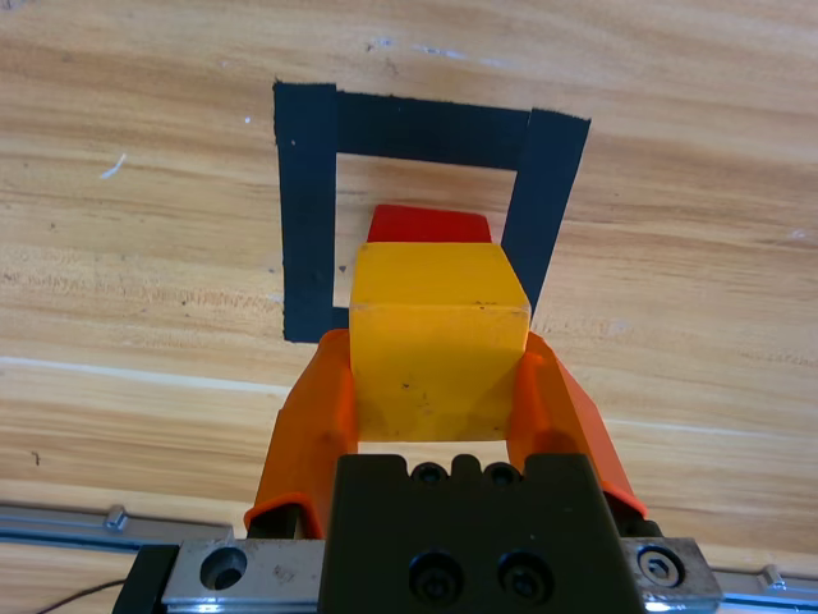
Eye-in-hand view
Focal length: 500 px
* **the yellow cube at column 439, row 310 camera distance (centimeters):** 11.9
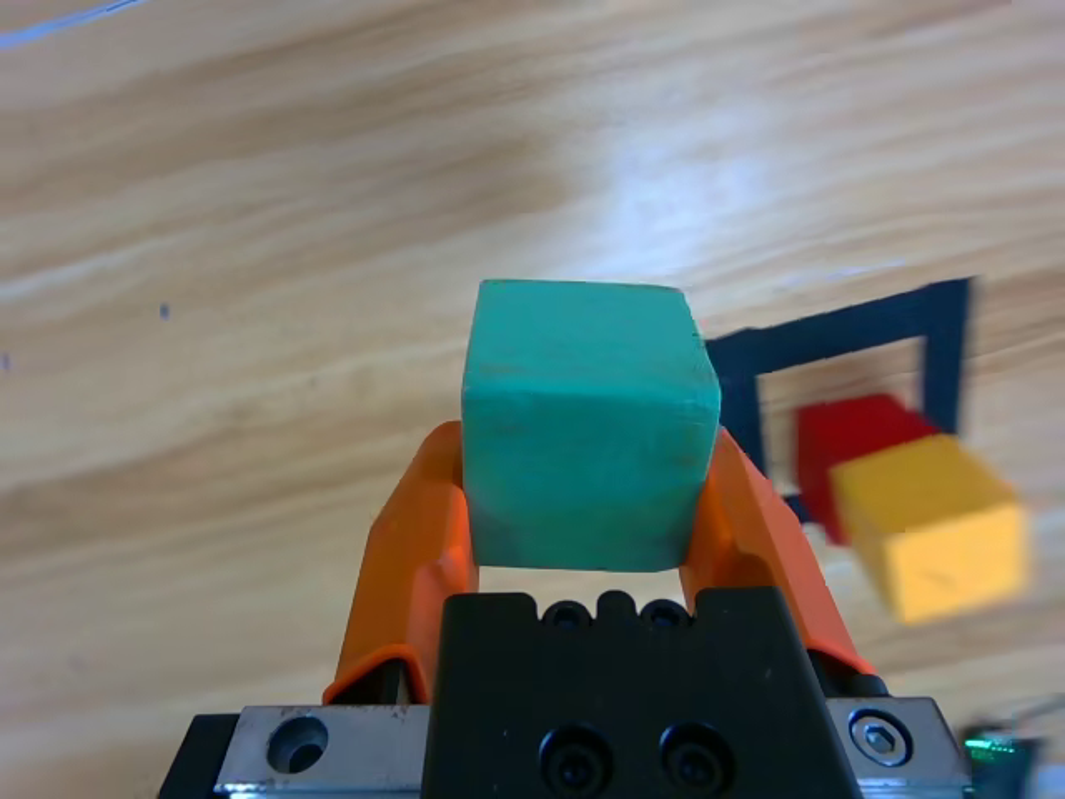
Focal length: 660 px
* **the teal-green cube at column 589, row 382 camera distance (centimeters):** 10.1
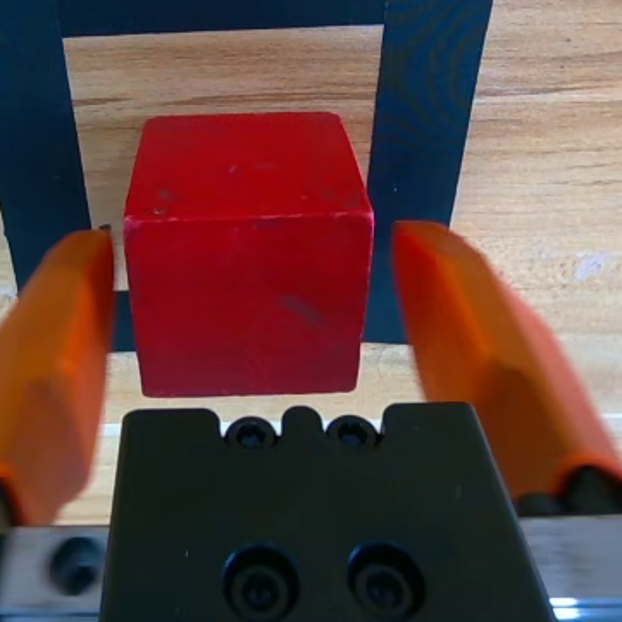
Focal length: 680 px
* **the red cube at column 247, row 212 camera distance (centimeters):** 10.6
